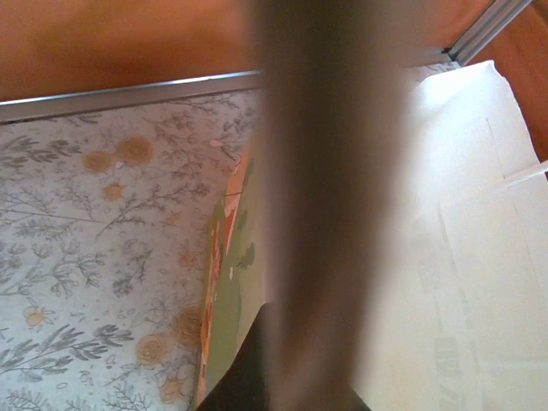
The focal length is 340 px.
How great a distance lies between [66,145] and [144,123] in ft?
0.28

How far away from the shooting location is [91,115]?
1.240 ft

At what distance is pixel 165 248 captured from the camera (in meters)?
0.34

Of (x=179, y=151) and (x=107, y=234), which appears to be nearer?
(x=107, y=234)

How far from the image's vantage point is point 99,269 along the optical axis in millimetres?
319

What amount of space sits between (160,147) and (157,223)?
92 mm

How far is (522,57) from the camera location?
58.5 centimetres

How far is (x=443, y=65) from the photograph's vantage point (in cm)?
62.0

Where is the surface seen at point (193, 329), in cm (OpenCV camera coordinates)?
(-7.8, 12.1, 32.3)

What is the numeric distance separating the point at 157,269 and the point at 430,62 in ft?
1.94

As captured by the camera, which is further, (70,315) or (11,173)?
(11,173)

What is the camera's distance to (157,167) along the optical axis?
0.38m

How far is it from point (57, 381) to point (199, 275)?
146mm

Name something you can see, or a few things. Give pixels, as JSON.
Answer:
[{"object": "paper bag", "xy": [467, 257]}]

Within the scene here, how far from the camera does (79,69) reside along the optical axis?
1.240 ft

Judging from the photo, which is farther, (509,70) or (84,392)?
(509,70)

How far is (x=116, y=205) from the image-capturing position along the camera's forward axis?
1.137 feet

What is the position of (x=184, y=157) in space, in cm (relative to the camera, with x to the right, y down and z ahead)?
(-10.5, -5.4, 39.0)
